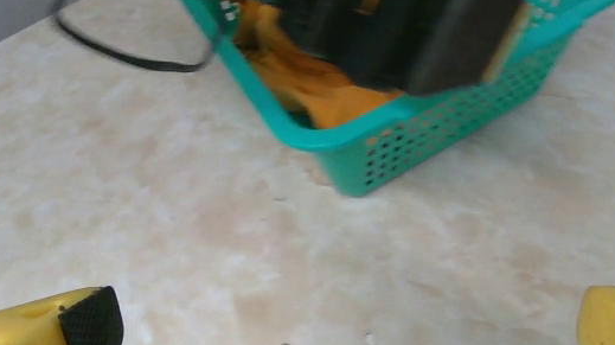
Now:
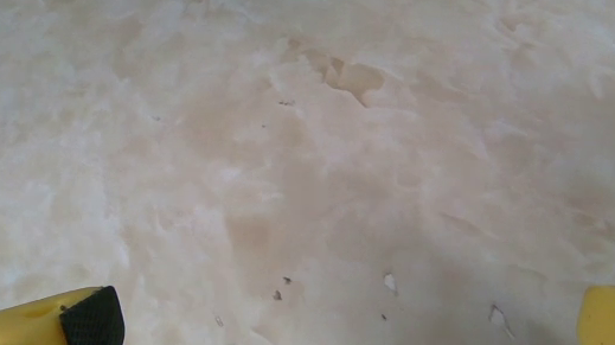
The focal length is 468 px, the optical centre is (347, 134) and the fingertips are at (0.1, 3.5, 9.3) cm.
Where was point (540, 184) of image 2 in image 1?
[490, 252]
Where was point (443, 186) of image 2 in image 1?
[410, 259]
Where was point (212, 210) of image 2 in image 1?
[221, 291]
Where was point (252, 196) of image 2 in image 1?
[254, 277]
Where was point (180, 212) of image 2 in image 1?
[194, 295]
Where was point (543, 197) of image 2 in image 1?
[492, 262]
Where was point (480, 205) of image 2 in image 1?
[441, 272]
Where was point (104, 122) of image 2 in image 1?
[128, 224]
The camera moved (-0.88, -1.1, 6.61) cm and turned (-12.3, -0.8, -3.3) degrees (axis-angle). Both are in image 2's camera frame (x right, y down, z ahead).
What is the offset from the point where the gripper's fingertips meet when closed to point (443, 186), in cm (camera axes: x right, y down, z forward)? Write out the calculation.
Match in image 1: (410, 259)
Lens distortion: small
Corrected for the turn = (410, 259) rotated by (12.3, 0.8, 3.3) degrees = (410, 159)
Parallax in x = 410 − 443 = -33 px
Pixels from centre = 410 − 347 = 63 px
Depth = (focal length × move right − pixels from centre × move ahead) / parallax = (468 × (-0.88) − 63 × 6.61) / (-33) = (-411.84 − 416.43) / (-33) = -828.27 / (-33) = 25.1 cm
Right of the camera = (x − centre x) × depth / focal length = (443 − 347) × 25.1 / 468 = 5.1 cm
Down from the camera = (y − centre y) × depth / focal length = (186 − 134) × 25.1 / 468 = 2.8 cm
Offset = (right, down, depth) − fingertips = (5.1, 2.8, 25.1) − (0.1, 3.5, 9.3) = (5.0, -0.7, 15.8) cm
Would closing now pinch that exact spot? no
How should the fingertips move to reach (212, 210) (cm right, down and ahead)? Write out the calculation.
Match in image 1: (221, 291)
Lens distortion: small
Corrected for the turn = (221, 291) rotated by (12.3, 0.8, 3.3) degrees = (228, 178)
Parallax in y = 178 − 210 = -32 px
Pixels from centre = 178 − 134 = 44 px
Depth = (focal length × move down − pixels from centre × move ahead) / parallax = (468 × (-1.1) − 44 × 6.61) / (-32) = (-514.8 − 290.84) / (-32) = -805.64 / (-32) = 25.2 cm
Right of the camera = (x − centre x) × depth / focal length = (212 − 347) × 25.2 / 468 = -7.3 cm
Down from the camera = (y − centre y) × depth / focal length = (210 − 134) × 25.2 / 468 = 4.1 cm
Offset = (right, down, depth) − fingertips = (-7.3, 4.1, 25.2) − (0.1, 3.5, 9.3) = (-7.4, 0.6, 15.9) cm
Would closing now pinch that exact spot? no
